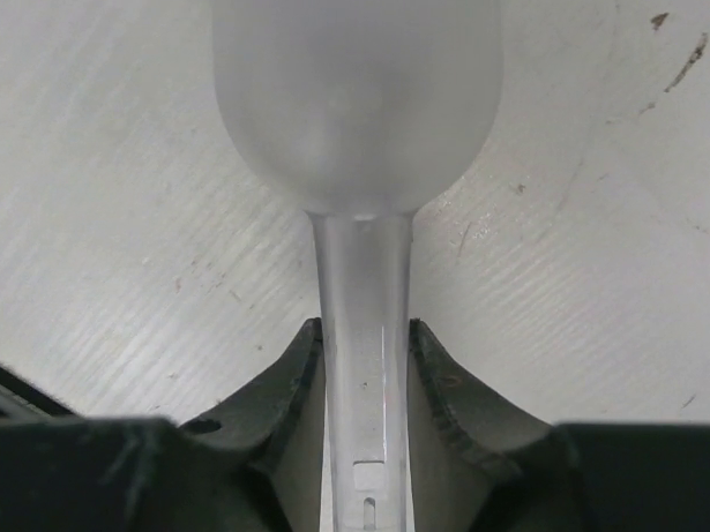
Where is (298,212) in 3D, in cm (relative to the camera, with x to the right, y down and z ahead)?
(-1.8, -1.7, 16.1)

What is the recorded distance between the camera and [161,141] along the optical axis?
0.502 ft

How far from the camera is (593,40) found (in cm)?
14.2

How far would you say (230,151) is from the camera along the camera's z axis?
0.505 feet

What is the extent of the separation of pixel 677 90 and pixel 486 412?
12.8 cm

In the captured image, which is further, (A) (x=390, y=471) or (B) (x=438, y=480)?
(A) (x=390, y=471)

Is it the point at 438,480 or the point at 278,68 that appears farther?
the point at 278,68

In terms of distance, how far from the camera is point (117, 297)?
0.17 metres

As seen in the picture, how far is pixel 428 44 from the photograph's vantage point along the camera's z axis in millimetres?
135

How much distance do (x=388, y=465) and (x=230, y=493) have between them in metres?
0.11

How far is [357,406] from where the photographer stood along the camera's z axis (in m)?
0.14

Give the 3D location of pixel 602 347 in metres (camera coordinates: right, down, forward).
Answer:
(0.092, 0.031, 0.181)

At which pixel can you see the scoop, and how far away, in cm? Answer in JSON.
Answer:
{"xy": [357, 94], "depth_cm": 13.6}

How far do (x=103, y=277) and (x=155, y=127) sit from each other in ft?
0.18

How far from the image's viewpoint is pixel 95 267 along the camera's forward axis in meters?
0.17

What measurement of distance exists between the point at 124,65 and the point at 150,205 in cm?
4.1

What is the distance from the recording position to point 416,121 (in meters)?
0.14
